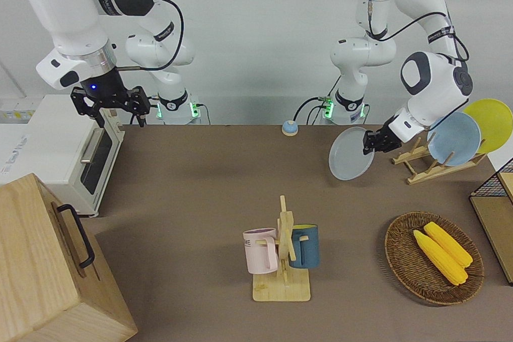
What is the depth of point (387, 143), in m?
0.934
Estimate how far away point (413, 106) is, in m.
0.796
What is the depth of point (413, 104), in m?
0.798
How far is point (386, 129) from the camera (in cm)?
88.5
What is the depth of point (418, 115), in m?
0.791
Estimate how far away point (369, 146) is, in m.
0.957
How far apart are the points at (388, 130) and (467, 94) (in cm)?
20.8
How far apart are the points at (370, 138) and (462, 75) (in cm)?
27.4
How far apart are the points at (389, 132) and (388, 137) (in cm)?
1.7
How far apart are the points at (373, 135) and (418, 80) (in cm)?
19.7
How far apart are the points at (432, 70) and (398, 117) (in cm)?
13.0
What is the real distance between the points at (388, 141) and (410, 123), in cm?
12.8
